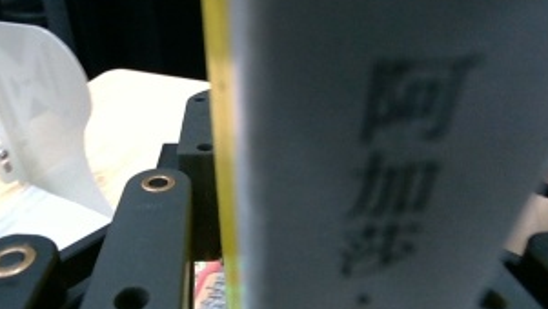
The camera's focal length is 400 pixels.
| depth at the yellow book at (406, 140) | 0.040m |
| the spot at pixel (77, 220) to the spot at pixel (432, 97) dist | 0.357m |
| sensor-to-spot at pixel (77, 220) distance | 0.335m |
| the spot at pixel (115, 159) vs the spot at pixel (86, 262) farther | the spot at pixel (115, 159) |
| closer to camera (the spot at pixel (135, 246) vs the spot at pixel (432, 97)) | the spot at pixel (432, 97) |
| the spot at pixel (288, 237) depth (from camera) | 0.046m |
